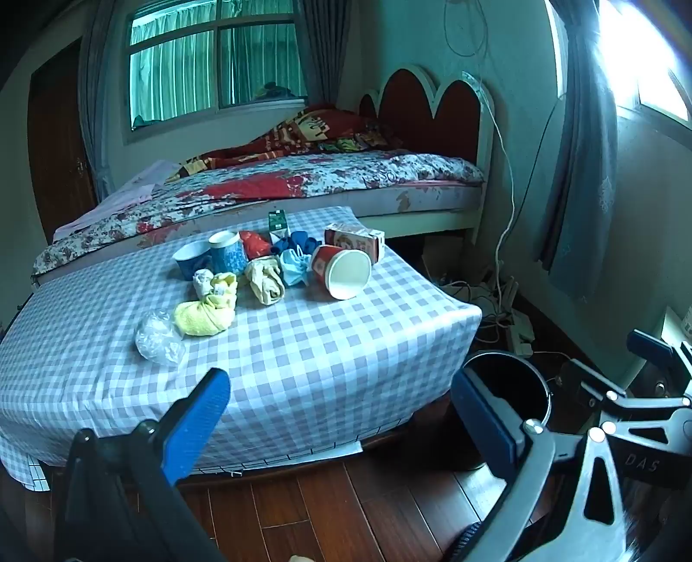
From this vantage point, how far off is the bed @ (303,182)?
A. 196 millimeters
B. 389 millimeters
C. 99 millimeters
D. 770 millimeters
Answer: D. 770 millimeters
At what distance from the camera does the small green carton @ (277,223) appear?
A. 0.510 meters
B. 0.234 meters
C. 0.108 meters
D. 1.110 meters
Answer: A. 0.510 meters
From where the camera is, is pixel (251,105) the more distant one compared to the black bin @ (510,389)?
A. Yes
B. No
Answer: A. Yes
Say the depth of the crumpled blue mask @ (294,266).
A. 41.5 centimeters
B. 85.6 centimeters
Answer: A. 41.5 centimeters
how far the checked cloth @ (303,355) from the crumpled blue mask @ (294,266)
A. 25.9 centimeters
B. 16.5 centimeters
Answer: B. 16.5 centimeters
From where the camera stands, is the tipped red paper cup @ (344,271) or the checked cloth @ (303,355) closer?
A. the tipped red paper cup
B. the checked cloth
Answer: B. the checked cloth
